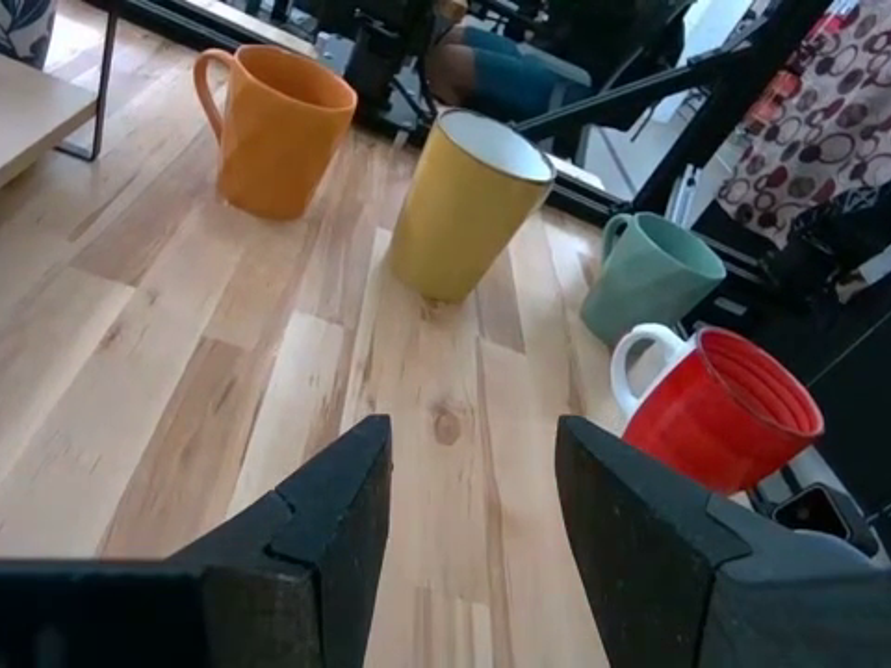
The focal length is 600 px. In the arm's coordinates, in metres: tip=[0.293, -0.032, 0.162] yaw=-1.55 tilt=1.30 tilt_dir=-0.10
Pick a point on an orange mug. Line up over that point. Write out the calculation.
Orange mug: at (281, 127)
Where the gripper would land: below the image
Offset right in the image: about -0.081 m
Offset up in the image: about 0.330 m
Image right, in the arm's axes = (cos(yaw), sin(yaw)) = (cos(-1.55), sin(-1.55)) = (0.021, -1.000)
Image up, in the arm's axes = (-sin(yaw), cos(yaw)) = (1.000, 0.021)
Move = offset right * image right + offset up * image up = -0.081 * (0.021, -1.000) + 0.330 * (1.000, 0.021) = (0.328, 0.088) m
Goal = tip + move = (0.293, -0.032) + (0.328, 0.088) = (0.621, 0.056) m
Length of the move = sqrt(0.328^2 + 0.088^2) = 0.340 m
Lined up before moving (within 0.02 m)? 0.340 >= 0.02, so no
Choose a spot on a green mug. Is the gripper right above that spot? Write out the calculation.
Green mug: at (659, 266)
Where the gripper would land: below the image
Offset right in the image: about 0.223 m
Offset up in the image: about 0.339 m
Image right, in the arm's axes = (cos(yaw), sin(yaw)) = (cos(-1.55), sin(-1.55)) = (0.021, -1.000)
Image up, in the arm's axes = (-sin(yaw), cos(yaw)) = (1.000, 0.021)
Move = offset right * image right + offset up * image up = 0.223 * (0.021, -1.000) + 0.339 * (1.000, 0.021) = (0.344, -0.216) m
Goal = tip + move = (0.293, -0.032) + (0.344, -0.216) = (0.637, -0.248) m
Length of the move = sqrt(0.344^2 + (-0.216)^2) = 0.406 m
Lined up (within 0.02 m)? 0.406 >= 0.02, so no
